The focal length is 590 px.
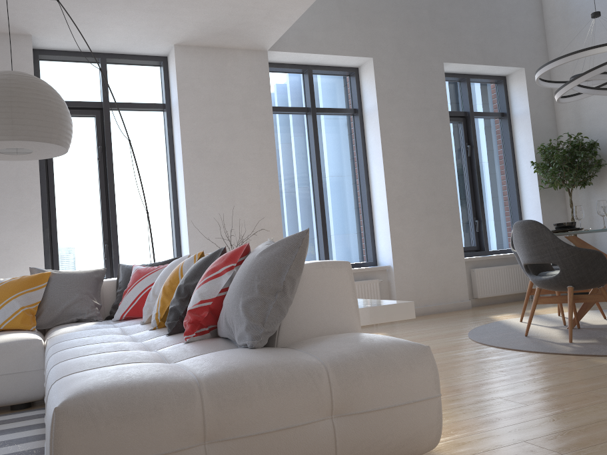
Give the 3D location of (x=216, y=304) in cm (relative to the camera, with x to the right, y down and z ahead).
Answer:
(-37, 33, 252)

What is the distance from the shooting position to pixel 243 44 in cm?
603

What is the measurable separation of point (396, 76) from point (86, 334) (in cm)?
491

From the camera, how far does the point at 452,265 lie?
7.00 meters

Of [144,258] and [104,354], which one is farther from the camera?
[144,258]

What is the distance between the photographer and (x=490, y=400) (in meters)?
2.83

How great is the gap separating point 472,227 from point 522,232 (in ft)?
11.1

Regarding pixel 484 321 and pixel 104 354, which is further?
pixel 484 321

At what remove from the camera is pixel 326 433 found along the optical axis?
1858mm

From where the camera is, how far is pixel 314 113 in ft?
22.4

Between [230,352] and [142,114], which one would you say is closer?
[230,352]

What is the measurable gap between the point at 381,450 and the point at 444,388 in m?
1.33

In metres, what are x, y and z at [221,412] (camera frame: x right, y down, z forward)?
(-0.24, 0.54, 1.73)

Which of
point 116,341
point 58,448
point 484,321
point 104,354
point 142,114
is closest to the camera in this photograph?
point 58,448

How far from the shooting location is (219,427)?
1724 mm

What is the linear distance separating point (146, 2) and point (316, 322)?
363 centimetres

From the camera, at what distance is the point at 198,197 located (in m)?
5.83

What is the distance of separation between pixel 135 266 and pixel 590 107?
5.96 metres

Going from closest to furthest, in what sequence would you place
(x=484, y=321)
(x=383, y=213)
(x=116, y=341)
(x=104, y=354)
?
(x=104, y=354), (x=116, y=341), (x=484, y=321), (x=383, y=213)

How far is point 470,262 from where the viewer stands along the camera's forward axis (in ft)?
23.9

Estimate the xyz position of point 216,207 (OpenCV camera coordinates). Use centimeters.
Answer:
(-87, -20, 590)

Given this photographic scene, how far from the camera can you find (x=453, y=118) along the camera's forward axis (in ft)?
25.4

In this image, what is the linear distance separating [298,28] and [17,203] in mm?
3399
